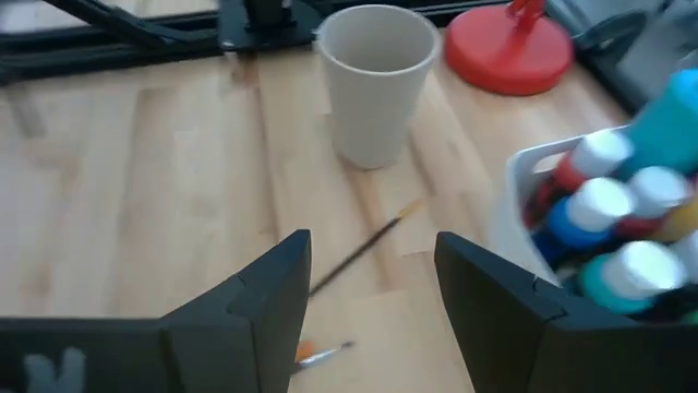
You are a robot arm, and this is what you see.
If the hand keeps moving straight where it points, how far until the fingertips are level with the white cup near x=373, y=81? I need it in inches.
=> 6.2
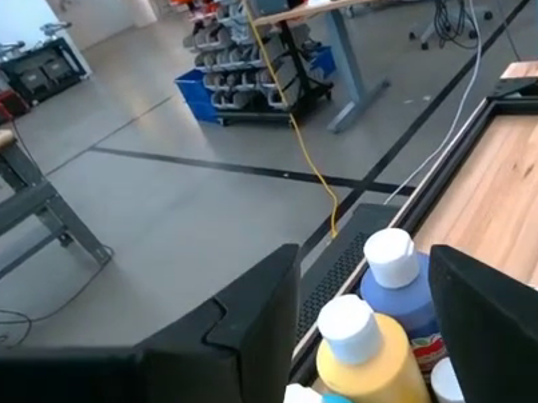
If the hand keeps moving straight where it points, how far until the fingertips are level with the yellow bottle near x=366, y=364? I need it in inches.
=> 2.8
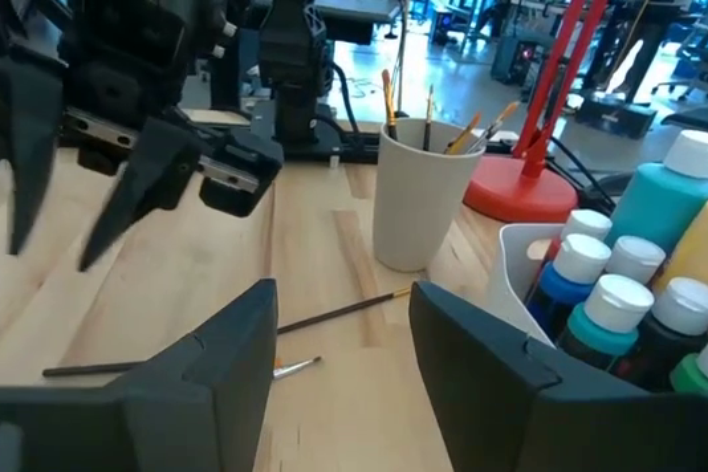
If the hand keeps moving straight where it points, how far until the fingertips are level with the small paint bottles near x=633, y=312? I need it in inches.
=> 4.1
